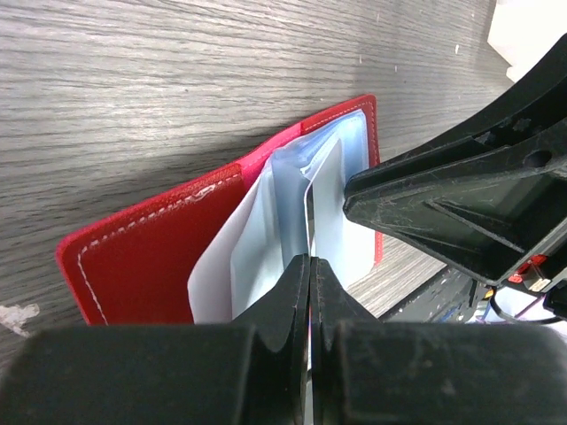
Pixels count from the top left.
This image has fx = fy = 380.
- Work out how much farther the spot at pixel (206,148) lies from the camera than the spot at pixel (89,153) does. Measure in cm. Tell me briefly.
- The spot at pixel (206,148) is farther by 2.6 centimetres.
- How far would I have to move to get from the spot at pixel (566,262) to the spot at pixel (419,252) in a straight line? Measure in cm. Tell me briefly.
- approx 14.8 centimetres
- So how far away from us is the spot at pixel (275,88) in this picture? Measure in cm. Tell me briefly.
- Around 15.0 centimetres.
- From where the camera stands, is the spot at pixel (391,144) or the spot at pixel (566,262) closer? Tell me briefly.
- That would be the spot at pixel (566,262).
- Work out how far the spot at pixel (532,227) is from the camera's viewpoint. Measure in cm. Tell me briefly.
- Depth: 15.6 centimetres.
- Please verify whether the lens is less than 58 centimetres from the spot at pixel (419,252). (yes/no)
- Yes.
